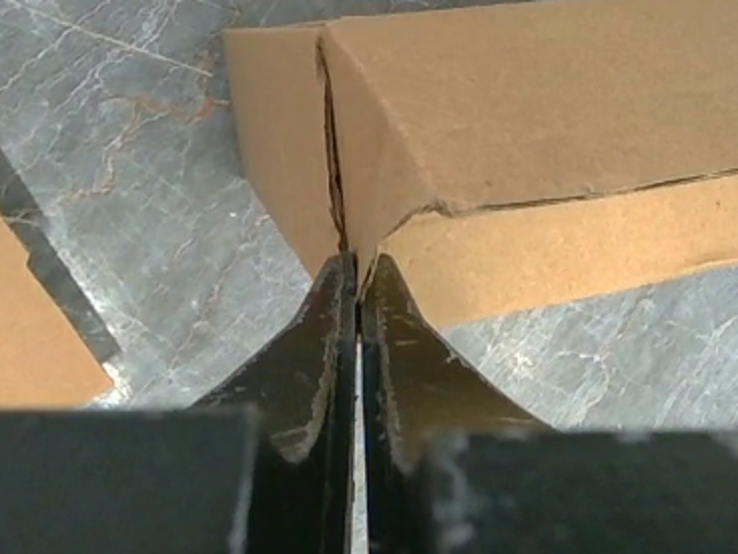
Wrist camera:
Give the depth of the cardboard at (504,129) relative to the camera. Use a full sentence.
The cardboard at (504,129) has a depth from the camera of 5.9 inches.

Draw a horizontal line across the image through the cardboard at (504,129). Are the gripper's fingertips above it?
No.

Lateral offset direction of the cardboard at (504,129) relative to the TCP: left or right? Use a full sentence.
Horizontally, the cardboard at (504,129) is offset from the gripper to the right.

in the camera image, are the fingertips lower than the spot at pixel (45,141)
Yes.

